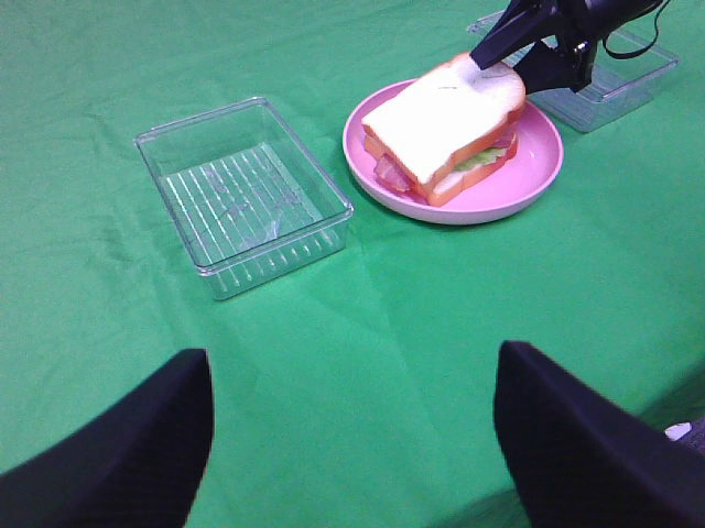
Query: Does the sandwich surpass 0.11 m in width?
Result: yes
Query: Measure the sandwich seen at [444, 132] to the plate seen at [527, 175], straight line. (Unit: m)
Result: 0.099 m
